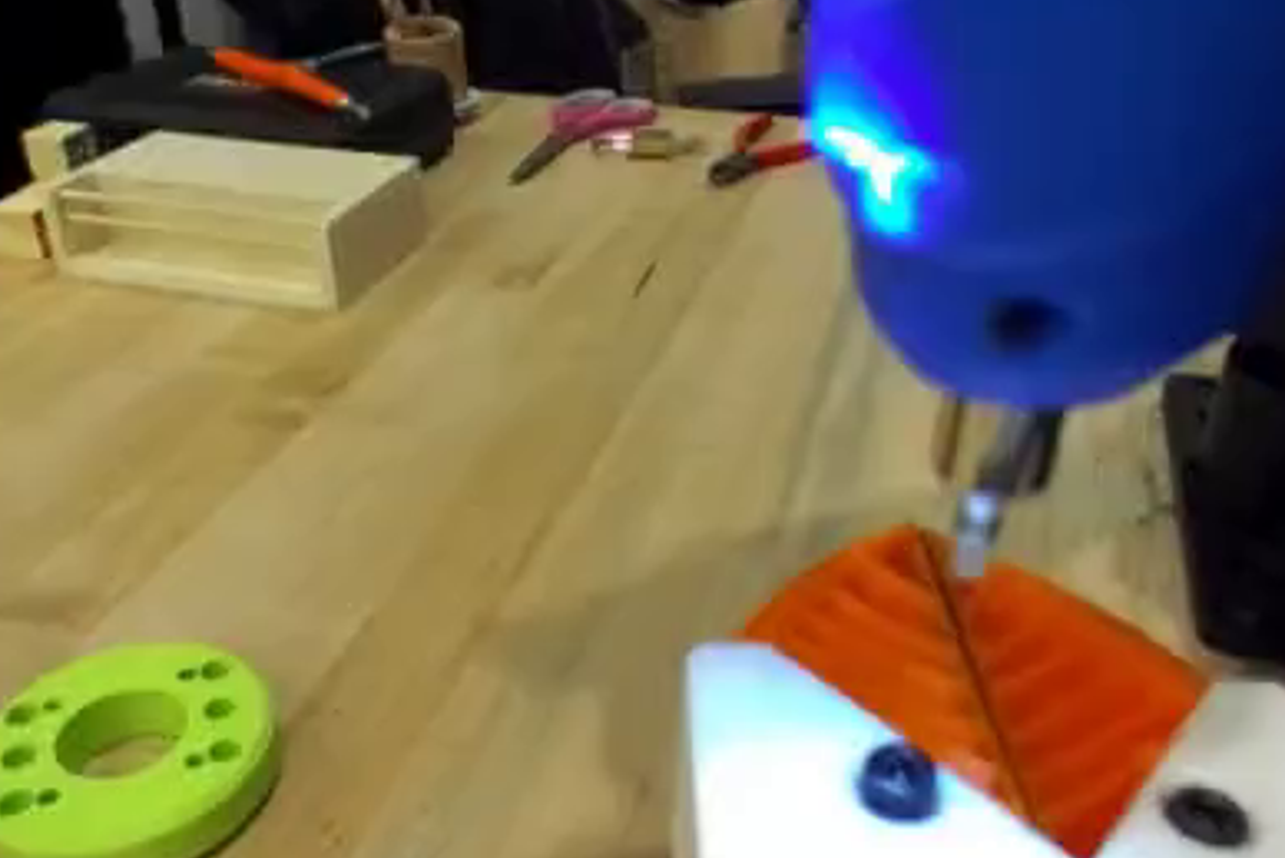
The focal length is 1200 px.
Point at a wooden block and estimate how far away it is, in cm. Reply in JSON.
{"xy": [259, 223], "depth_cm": 65.3}
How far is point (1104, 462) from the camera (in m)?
0.527
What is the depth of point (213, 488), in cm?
51.0
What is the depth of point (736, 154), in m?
0.853
